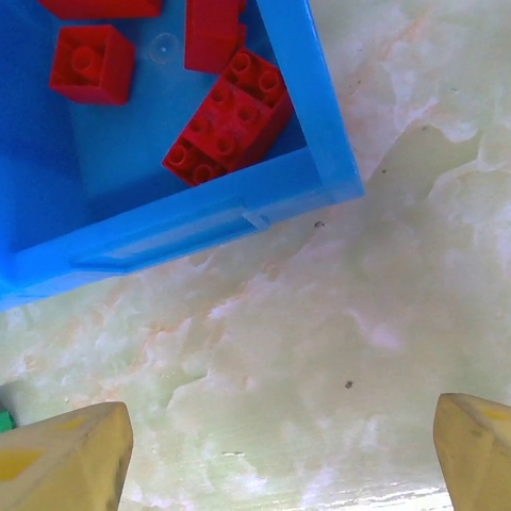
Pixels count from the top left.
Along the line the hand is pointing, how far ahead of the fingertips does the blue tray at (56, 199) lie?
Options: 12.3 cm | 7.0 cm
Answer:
12.3 cm
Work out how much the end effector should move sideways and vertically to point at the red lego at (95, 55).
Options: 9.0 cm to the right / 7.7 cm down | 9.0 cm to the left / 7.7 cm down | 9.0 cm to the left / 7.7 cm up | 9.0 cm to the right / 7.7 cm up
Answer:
9.0 cm to the left / 7.7 cm up
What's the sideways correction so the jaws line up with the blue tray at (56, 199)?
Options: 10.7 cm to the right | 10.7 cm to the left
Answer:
10.7 cm to the left
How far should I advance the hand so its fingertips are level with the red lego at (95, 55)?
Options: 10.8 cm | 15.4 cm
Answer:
15.4 cm
